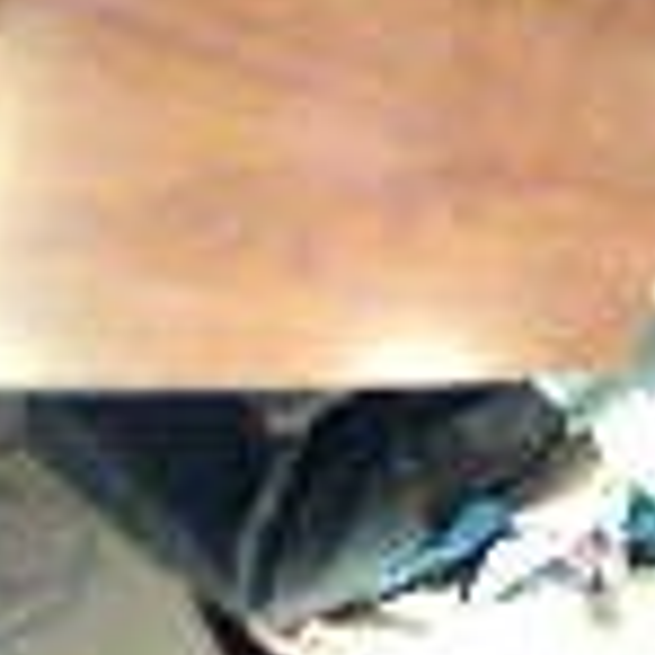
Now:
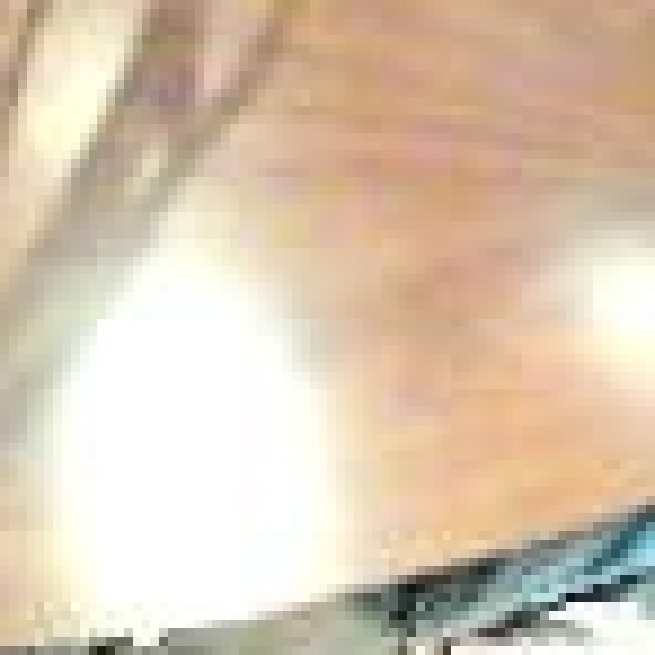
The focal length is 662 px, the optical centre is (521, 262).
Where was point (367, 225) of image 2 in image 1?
[382, 142]
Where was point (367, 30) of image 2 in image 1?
[400, 49]
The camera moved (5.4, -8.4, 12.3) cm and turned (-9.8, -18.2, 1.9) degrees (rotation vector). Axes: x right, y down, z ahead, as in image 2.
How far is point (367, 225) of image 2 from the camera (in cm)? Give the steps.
Same point in image 1: (382, 142)
Lens distortion: small
With the camera's turn undone = (382, 142) rotated by (9.8, 18.2, -1.9) degrees = (588, 24)
Disparity in x = 588 - 367 = 221 px
Pixels from centre = 588 - 521 = 67 px
Depth = (focal length · move right - pixels from centre · move ahead) / disparity = (662 · 5.4 - 67 · 12.3) / 221 = (3574.8 - 824.1) / 221 = 2750.7 / 221 = 12.4 cm
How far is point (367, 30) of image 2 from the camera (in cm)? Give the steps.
Same point in image 1: (400, 49)
Lens distortion: too large to triangulate
Estimated depth ≈ 11.2 cm
